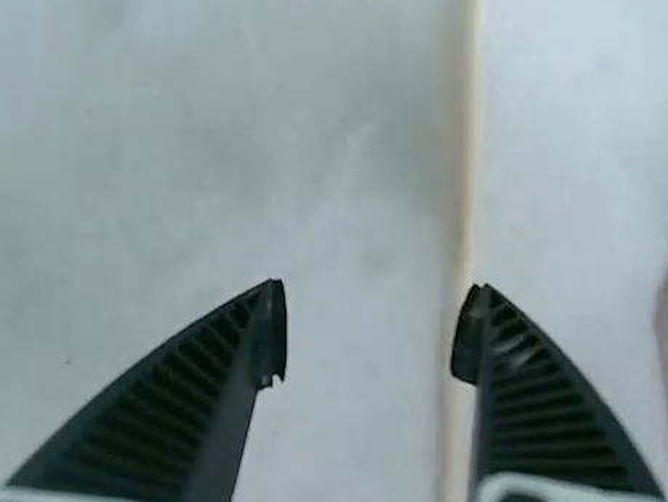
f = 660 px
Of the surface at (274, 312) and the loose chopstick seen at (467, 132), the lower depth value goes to the surface at (274, 312).
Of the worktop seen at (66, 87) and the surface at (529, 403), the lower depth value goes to the surface at (529, 403).
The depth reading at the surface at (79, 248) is 14.7 cm.
